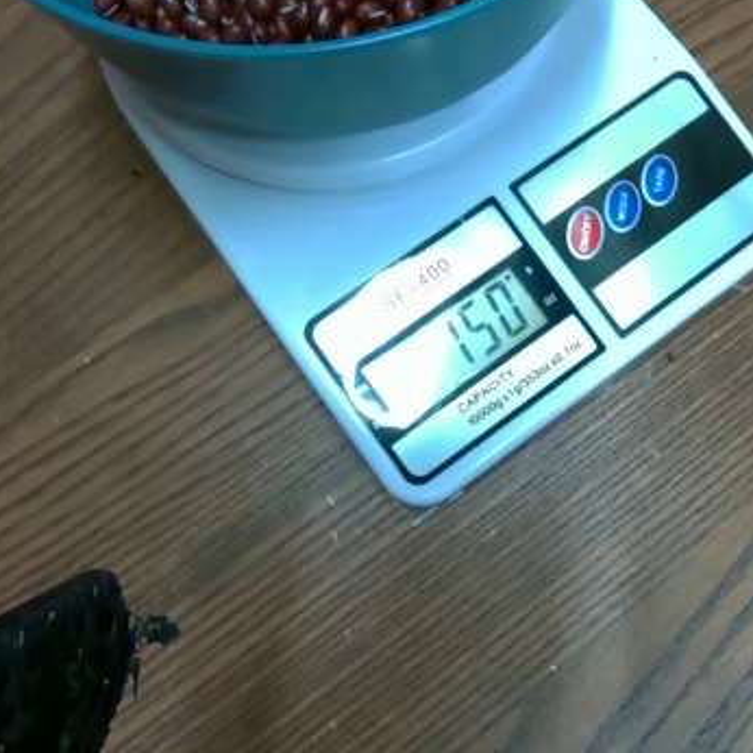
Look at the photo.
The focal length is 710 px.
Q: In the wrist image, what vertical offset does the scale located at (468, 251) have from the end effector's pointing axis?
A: up 11 millimeters
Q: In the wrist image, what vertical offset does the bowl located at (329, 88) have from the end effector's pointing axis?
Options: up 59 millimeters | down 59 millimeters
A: up 59 millimeters
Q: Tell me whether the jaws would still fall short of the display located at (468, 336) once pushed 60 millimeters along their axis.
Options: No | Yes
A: Yes
